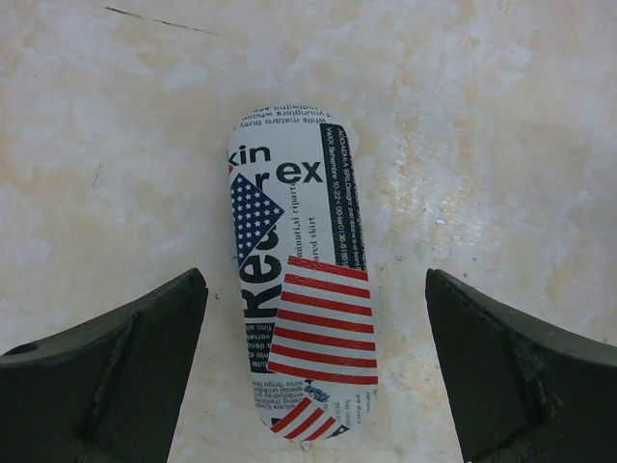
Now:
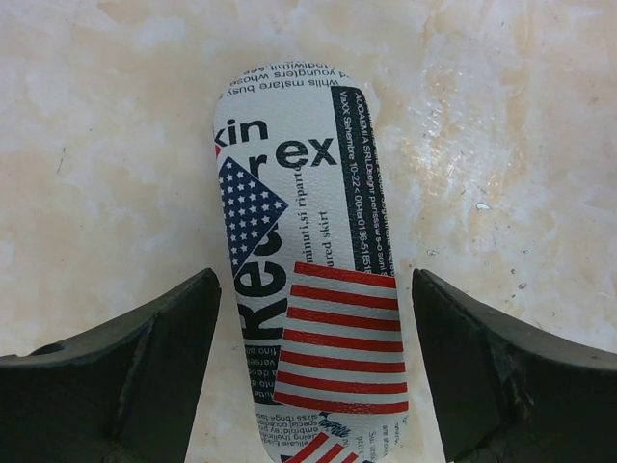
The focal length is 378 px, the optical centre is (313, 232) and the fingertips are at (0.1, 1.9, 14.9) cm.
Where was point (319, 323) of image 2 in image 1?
[306, 305]
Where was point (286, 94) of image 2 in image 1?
[285, 127]
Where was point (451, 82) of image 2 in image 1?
[415, 124]
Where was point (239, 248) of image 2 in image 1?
[245, 244]
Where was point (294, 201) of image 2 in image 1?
[289, 208]
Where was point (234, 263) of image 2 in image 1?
[240, 256]
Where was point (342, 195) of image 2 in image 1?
[326, 205]
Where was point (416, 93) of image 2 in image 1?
[387, 131]
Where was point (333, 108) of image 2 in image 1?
[321, 140]
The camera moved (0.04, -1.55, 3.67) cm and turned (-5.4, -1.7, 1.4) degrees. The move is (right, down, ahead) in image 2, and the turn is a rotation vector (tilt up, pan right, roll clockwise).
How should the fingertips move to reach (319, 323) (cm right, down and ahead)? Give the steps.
Same point in image 1: (306, 305)
Lens distortion: small
Without the rotation = (306, 305) rotated by (5.4, 1.7, -1.4) degrees = (319, 269)
Parallax in y = 269 − 323 = -54 px
Pixels from centre = 269 − 232 = 37 px
Depth = (focal length × move down − pixels from centre × move ahead) ÷ parallax = (378 × (-1.55) − 37 × 3.67) ÷ (-54) = (-585.9 − 135.79) ÷ (-54) = -721.69 ÷ (-54) = 13.4 cm
Right of the camera = (x − centre x) × depth ÷ focal length = (319 − 313) × 13.4 ÷ 378 = 0.2 cm
Down from the camera = (y − centre y) × depth ÷ focal length = (323 − 232) × 13.4 ÷ 378 = 3.2 cm
Offset = (right, down, depth) − fingertips = (0.2, 3.2, 13.4) − (0.1, 1.9, 14.9) = (0.1, 1.3, -1.5) cm
Would closing now pinch that exact spot? yes
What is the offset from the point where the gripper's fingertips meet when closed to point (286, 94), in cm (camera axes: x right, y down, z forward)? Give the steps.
Same point in image 1: (285, 127)
Lens distortion: small
Without the rotation = (285, 127) rotated by (5.4, 1.7, -1.4) degrees = (292, 88)
Parallax in x = 292 − 286 = 6 px, too small to triangulate
Depth by eye ≈ 13.3 cm
Right of the camera = (x − centre x) × depth ÷ focal length = (286 − 313) × 13.3 ÷ 378 = -1.0 cm
Down from the camera = (y − centre y) × depth ÷ focal length = (94 − 232) × 13.3 ÷ 378 = -4.9 cm
Offset = (right, down, depth) − fingertips = (-1.0, -4.9, 13.3) − (0.1, 1.9, 14.9) = (-1.1, -6.8, -1.6) cm
Would closing now pinch that exact spot? no
